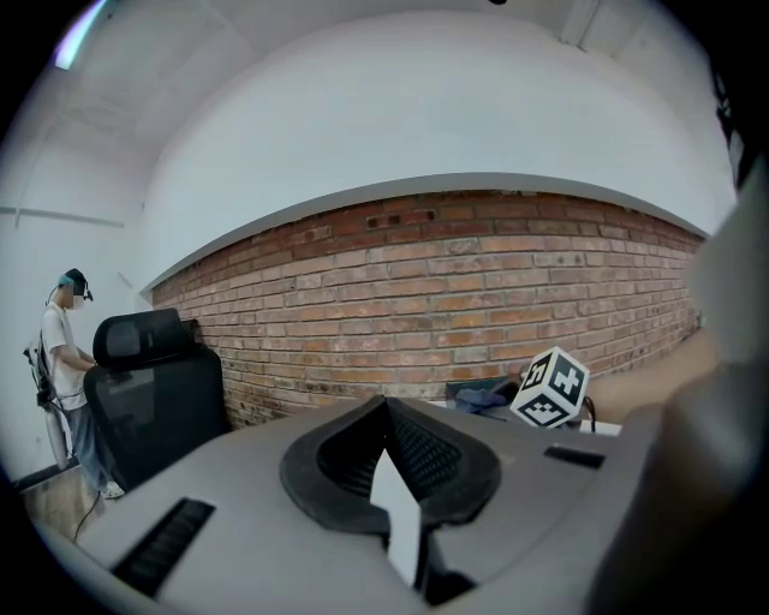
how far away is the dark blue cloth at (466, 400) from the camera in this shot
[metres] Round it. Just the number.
0.30
